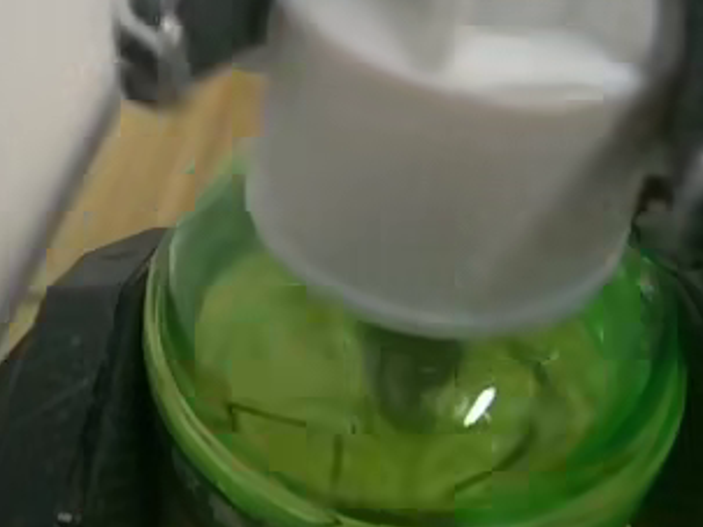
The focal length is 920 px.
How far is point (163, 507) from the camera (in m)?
0.073
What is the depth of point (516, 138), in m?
0.052
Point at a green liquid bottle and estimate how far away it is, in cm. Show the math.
Location: (409, 463)
Endpoints: (156, 401), (643, 498)
Size in the image = sqrt((643 - 156)^2 + (498 - 401)^2) = 497 px
Real size ≈ 3.6 cm
Distance from the camera = focal length * real size / size in the image = 920 * 3.6 / 497 = 6.7 cm
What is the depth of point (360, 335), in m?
0.063
